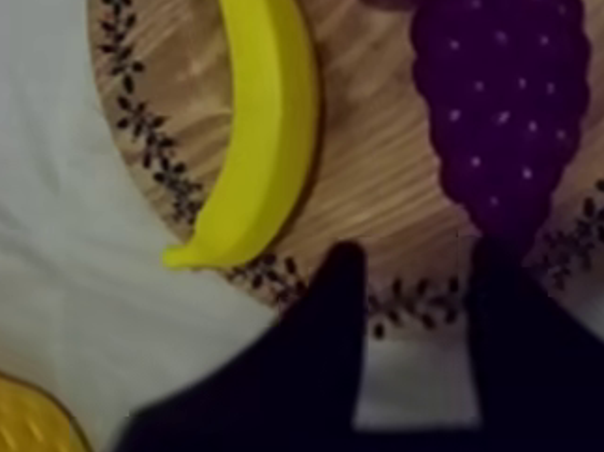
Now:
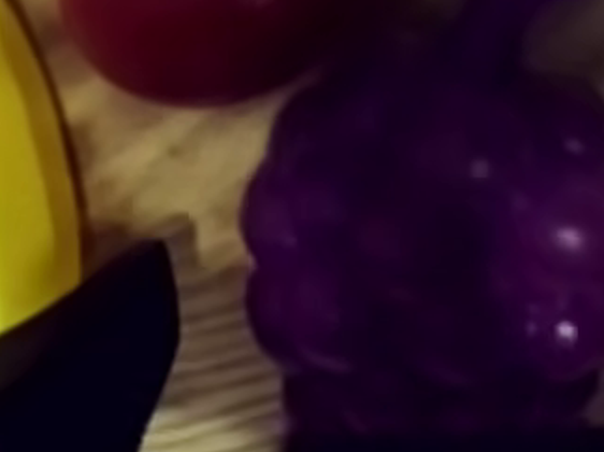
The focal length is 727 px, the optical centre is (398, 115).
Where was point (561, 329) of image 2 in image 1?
[546, 38]
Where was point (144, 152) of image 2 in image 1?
[358, 49]
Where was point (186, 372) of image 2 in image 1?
[376, 185]
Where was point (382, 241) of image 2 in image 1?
[468, 5]
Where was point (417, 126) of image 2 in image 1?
out of view
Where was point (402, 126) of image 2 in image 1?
out of view
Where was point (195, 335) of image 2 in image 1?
[383, 155]
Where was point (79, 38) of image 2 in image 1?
out of view
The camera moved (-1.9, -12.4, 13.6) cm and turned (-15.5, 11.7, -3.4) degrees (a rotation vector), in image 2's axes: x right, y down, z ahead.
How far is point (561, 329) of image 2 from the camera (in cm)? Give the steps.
In image 1: (546, 38)
Lens distortion: too large to triangulate
Depth ≈ 10.3 cm
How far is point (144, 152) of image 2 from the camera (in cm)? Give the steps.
In image 1: (358, 49)
Lens distortion: too large to triangulate
Depth ≈ 15.7 cm
